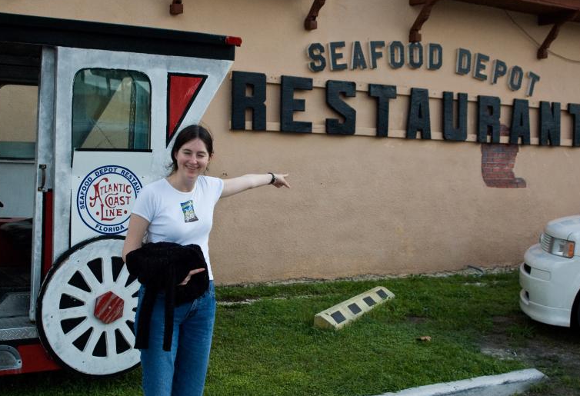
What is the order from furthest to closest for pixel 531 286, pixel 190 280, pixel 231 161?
pixel 231 161
pixel 531 286
pixel 190 280

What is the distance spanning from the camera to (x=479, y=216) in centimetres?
987

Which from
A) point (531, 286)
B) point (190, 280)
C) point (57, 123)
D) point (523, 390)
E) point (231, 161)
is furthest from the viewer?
point (231, 161)

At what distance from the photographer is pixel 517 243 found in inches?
400

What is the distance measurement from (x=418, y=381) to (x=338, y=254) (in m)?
3.88

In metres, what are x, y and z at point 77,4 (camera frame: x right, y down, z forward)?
(-2.27, -2.07, 7.41)

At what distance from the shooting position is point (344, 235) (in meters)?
8.94

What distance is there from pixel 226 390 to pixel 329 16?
5380 millimetres

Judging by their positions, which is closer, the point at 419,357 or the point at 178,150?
the point at 178,150

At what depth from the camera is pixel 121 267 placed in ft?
14.7

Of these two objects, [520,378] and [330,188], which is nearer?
[520,378]

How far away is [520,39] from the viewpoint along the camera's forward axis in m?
10.1

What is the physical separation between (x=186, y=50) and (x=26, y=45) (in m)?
1.10

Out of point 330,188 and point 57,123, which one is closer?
point 57,123

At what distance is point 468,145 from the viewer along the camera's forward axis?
976 centimetres

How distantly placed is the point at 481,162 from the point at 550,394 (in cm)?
520

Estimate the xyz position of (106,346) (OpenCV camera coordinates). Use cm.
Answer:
(-120, 97, 451)

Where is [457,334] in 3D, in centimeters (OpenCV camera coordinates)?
(157, 128, 645)

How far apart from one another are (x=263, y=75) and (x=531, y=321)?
13.4ft

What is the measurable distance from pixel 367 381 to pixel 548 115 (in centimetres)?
672

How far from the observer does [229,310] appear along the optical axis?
23.2 feet

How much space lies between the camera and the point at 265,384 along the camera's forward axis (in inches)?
195

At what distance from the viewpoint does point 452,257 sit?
9.68m
